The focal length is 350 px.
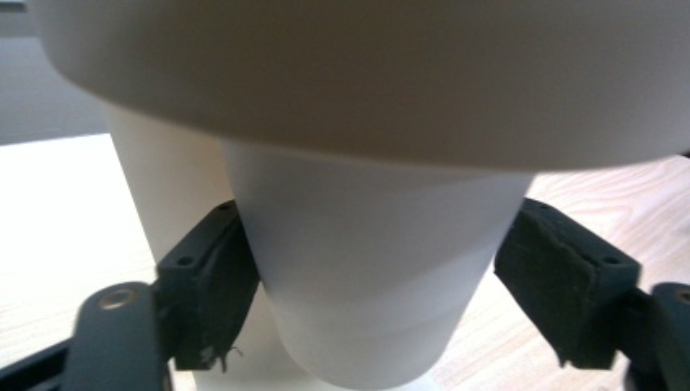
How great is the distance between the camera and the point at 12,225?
0.28 metres

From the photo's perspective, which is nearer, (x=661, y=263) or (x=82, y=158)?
(x=661, y=263)

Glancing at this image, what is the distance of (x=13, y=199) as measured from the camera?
0.32 m

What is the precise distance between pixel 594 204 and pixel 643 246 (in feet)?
0.23

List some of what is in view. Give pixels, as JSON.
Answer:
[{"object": "bottom cup", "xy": [370, 276]}]

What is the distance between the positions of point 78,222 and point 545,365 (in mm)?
355

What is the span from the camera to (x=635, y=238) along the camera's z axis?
30.8cm

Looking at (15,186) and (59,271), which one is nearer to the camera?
(59,271)

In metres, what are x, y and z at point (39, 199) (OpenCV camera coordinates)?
(-0.276, 0.003, 0.316)

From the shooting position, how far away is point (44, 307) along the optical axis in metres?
0.22

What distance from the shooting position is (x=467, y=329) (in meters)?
0.22

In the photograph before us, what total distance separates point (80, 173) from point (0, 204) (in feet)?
0.22

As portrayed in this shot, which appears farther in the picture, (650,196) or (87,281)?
(650,196)

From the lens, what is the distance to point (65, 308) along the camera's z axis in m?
0.22

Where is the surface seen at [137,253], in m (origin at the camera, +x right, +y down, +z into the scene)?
(-0.155, 0.043, 0.261)

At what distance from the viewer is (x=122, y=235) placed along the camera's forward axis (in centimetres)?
27.7

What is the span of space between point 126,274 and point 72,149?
0.837 feet

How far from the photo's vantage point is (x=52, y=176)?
1.150ft
